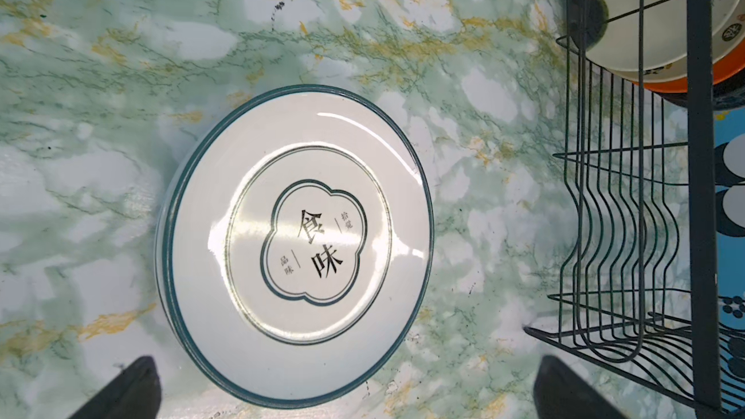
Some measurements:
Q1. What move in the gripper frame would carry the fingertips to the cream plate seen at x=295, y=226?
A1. left: 2.7 cm, down: 5.7 cm and forward: 13.7 cm

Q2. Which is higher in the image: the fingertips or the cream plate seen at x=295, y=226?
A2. the cream plate seen at x=295, y=226

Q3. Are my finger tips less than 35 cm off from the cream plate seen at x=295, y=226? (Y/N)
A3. Y

